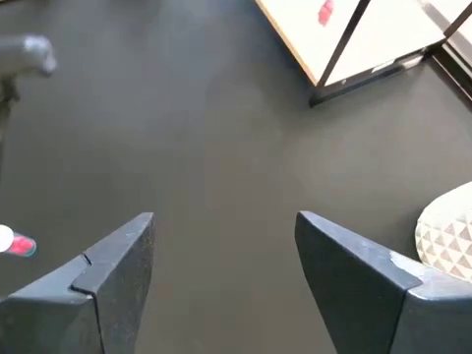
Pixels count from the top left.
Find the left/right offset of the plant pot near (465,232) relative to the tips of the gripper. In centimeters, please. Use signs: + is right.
+23.6
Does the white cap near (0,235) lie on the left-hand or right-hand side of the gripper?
left
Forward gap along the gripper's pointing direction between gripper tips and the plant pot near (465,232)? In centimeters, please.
16.6
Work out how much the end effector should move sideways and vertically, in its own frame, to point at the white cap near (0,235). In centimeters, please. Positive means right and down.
(-22.2, +11.7)
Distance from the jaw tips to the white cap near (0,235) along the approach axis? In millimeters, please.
191
